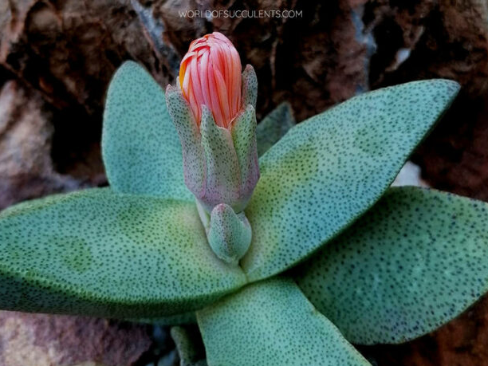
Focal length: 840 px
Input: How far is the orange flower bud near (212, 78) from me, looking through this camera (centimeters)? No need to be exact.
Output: 12 cm
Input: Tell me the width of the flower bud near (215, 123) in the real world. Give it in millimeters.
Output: 11 mm
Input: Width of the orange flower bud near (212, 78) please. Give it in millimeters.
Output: 9 mm
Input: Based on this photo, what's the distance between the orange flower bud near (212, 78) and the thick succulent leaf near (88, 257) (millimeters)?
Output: 30 mm
